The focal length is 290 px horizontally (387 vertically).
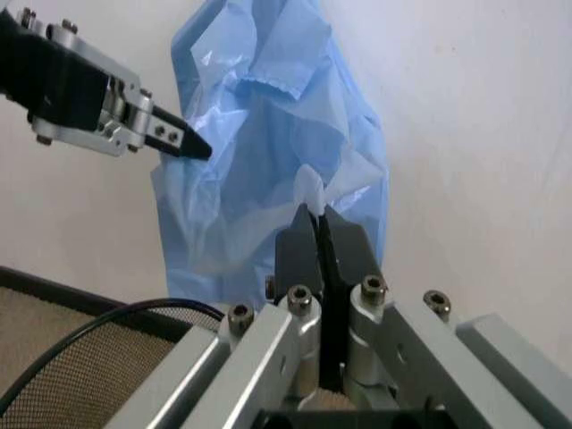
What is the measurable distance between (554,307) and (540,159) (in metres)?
0.180

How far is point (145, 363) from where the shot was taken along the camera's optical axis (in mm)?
625

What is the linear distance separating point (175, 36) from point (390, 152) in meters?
0.358

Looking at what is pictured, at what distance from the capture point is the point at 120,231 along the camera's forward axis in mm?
619

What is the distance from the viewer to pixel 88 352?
640mm

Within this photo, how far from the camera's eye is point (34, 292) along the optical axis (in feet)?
2.513

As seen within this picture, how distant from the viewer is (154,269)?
0.623 metres

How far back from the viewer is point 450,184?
421 millimetres

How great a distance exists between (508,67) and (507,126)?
0.056 meters

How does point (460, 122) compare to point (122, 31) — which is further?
point (122, 31)

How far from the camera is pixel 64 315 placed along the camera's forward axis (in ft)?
2.380

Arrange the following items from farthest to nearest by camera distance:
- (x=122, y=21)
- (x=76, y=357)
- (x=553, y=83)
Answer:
(x=76, y=357)
(x=122, y=21)
(x=553, y=83)

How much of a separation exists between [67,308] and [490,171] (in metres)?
0.943

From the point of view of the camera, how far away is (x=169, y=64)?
0.481 m

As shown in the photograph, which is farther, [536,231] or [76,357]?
[76,357]

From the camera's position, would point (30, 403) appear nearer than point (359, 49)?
No

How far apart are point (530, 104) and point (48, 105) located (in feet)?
1.612

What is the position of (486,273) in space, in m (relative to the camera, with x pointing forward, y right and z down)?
(0.445, 0.313, 0.065)

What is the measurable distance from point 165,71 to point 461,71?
1.471 feet

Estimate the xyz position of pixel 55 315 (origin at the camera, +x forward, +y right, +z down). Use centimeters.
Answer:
(72.5, -58.0, 18.5)

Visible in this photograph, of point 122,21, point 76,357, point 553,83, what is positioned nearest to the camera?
point 553,83

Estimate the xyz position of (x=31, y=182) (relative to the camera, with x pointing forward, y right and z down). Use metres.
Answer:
(0.647, -0.573, -0.059)

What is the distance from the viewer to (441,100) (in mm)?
393
